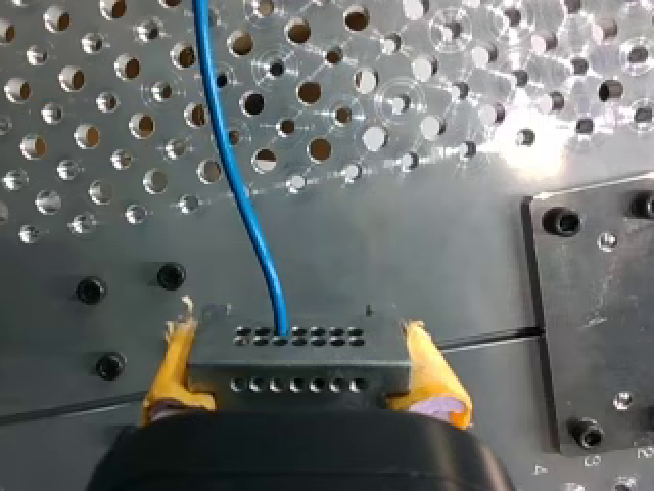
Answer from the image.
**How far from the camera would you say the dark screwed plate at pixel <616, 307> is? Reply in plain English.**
That's 227 millimeters.

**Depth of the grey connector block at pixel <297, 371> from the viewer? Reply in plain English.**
107 millimeters, roughly.

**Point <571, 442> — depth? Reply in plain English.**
Point <571, 442> sits about 237 millimeters away.

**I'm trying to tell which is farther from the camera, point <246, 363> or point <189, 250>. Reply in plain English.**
Point <189, 250>, it's more distant.

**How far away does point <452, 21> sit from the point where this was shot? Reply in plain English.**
Approximately 213 millimeters.

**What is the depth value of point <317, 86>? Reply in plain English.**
I'd estimate 215 millimeters.

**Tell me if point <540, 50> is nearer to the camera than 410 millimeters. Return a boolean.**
true

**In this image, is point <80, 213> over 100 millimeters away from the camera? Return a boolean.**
true

